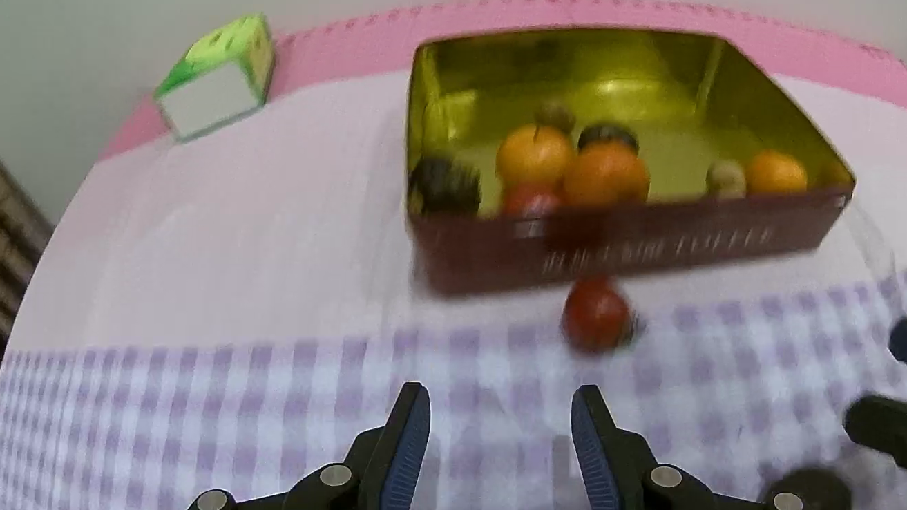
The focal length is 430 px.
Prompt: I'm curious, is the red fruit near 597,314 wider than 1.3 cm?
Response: Yes

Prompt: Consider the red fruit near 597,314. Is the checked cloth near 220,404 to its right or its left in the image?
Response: Left

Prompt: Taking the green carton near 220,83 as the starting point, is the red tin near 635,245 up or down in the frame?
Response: Down

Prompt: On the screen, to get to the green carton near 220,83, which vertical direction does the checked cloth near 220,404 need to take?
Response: Up

